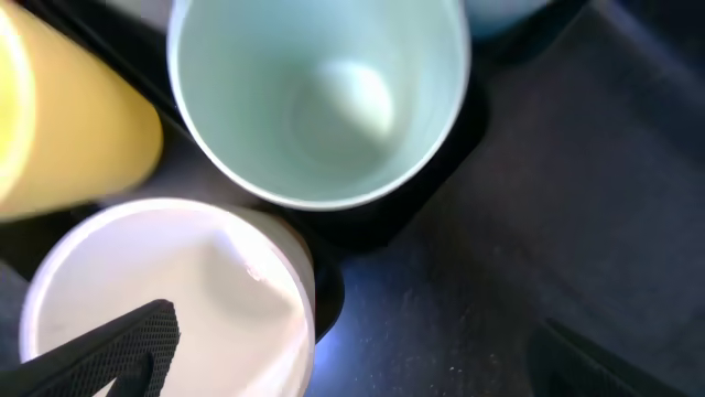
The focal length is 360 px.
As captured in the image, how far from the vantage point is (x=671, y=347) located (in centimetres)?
17.0

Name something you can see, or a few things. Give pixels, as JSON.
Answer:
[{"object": "white cup", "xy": [166, 288]}]

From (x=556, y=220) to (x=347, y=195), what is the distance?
0.119 m

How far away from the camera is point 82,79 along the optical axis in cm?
10.7

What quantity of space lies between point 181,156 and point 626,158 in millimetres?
205

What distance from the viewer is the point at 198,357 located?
0.475 ft

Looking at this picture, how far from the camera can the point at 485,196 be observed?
0.545 ft

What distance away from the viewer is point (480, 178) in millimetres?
166

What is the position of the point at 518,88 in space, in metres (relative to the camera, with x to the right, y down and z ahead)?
(0.076, -0.051, 0.162)

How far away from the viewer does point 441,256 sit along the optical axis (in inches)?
6.65

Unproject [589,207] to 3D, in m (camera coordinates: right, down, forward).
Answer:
(0.110, 0.003, 0.165)

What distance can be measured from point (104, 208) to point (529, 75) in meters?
0.209

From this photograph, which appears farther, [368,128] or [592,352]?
[368,128]

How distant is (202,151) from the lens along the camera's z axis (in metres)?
0.169

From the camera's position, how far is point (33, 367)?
0.207 ft

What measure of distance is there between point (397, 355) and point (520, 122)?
12.3 centimetres

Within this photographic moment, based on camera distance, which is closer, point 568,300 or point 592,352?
point 592,352
